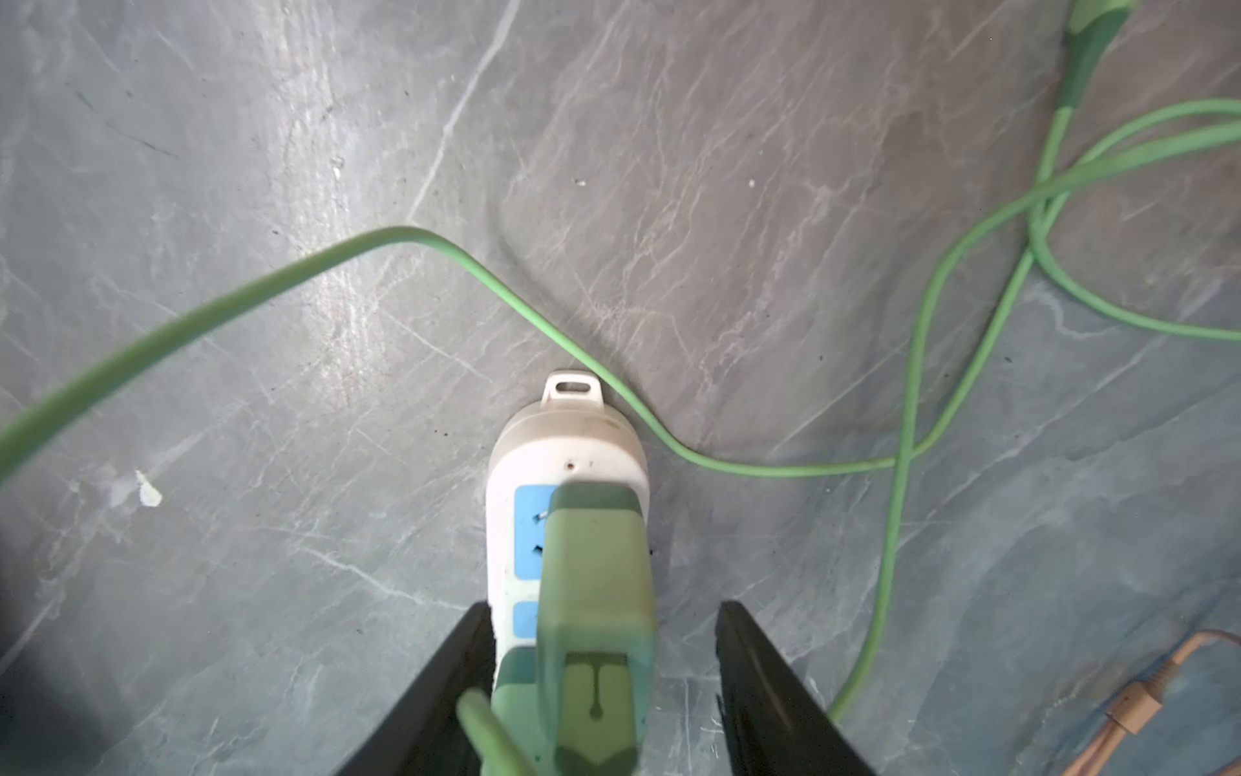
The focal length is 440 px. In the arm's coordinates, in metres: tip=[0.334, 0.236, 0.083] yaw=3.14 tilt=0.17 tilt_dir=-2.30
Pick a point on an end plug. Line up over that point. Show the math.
End plug: pixel (597, 570)
Where the gripper would land: (609, 624)
Offset right in the image ≈ -0.001 m
Offset up in the image ≈ 0.003 m
Image right, in the arm's axes = (cos(yaw), sin(yaw)) = (cos(3.14), sin(3.14)) = (-1.000, 0.002)
Image up, in the arm's axes = (-sin(yaw), cos(yaw)) = (-0.002, -1.000)
Move = offset right × image right + offset up × image up = -0.001 × (-1.000, 0.002) + 0.003 × (-0.002, -1.000) = (0.001, -0.003) m
Goal = tip + move = (0.334, 0.236) + (0.001, -0.003) = (0.335, 0.233) m
Distance to move = √(0.001² + (-0.003)²) = 0.003 m
Lined up already (within 0.02 m)? 0.003 < 0.02, so yes
